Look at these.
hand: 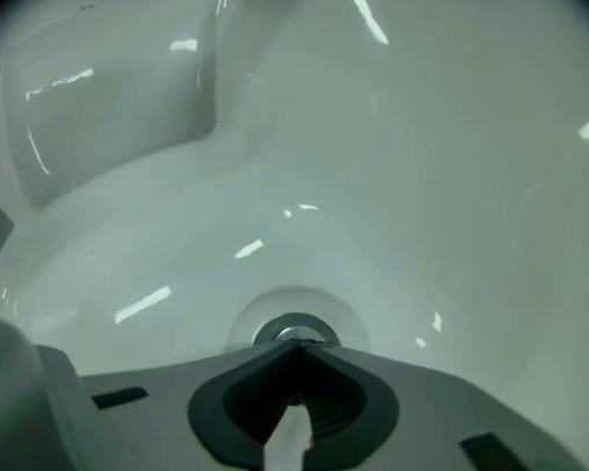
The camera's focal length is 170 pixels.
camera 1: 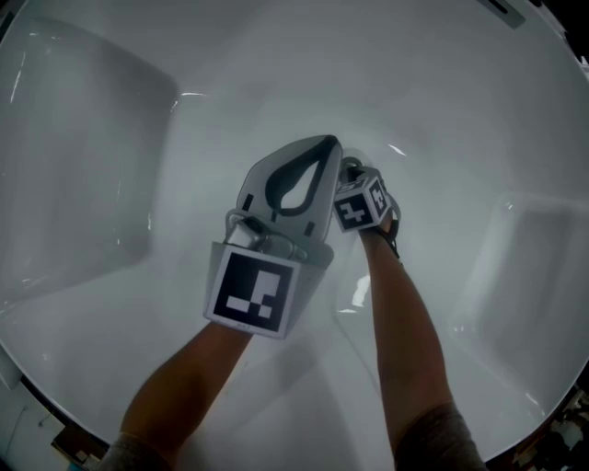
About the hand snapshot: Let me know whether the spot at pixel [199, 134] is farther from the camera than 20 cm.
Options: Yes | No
Yes
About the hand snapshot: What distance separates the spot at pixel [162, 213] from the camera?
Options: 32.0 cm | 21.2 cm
32.0 cm
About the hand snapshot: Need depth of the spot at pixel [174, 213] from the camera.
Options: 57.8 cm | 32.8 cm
32.8 cm
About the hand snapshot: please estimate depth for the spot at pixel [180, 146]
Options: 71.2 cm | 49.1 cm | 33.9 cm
33.9 cm
